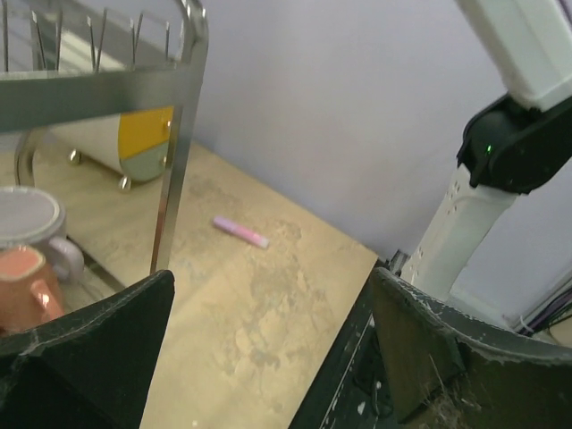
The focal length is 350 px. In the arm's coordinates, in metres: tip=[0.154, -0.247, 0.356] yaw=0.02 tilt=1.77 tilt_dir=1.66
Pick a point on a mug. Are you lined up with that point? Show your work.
Mug: pixel (32, 218)
Spot straight below the gripper: below the image
Offset right in the image ~ -0.230 m
Offset up in the image ~ 0.219 m
Image right, in the arm's axes = (cos(yaw), sin(yaw)) = (cos(0.02), sin(0.02)) = (1.000, 0.020)
Image up, in the arm's axes = (-sin(yaw), cos(yaw)) = (-0.020, 1.000)
Move = offset right * image right + offset up * image up = -0.230 * (1.000, 0.020) + 0.219 * (-0.020, 1.000) = (-0.234, 0.214) m
Target = tip + move = (0.154, -0.247) + (-0.234, 0.214) = (-0.080, -0.033) m
Length of the move = sqrt((-0.234)**2 + 0.214**2) = 0.317 m
Lined up (within 0.02 m)? 0.317 >= 0.02, so no
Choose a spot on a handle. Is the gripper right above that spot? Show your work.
Handle: pixel (72, 256)
Spot straight below the gripper: below the image
Offset right in the image ~ -0.174 m
Offset up in the image ~ 0.194 m
Image right, in the arm's axes = (cos(yaw), sin(yaw)) = (cos(0.02), sin(0.02)) = (1.000, 0.020)
Image up, in the arm's axes = (-sin(yaw), cos(yaw)) = (-0.020, 1.000)
Move = offset right * image right + offset up * image up = -0.174 * (1.000, 0.020) + 0.194 * (-0.020, 1.000) = (-0.178, 0.191) m
Target = tip + move = (0.154, -0.247) + (-0.178, 0.191) = (-0.024, -0.056) m
Length of the move = sqrt((-0.178)**2 + 0.191**2) = 0.261 m
Lined up (within 0.02 m)? 0.261 >= 0.02, so no
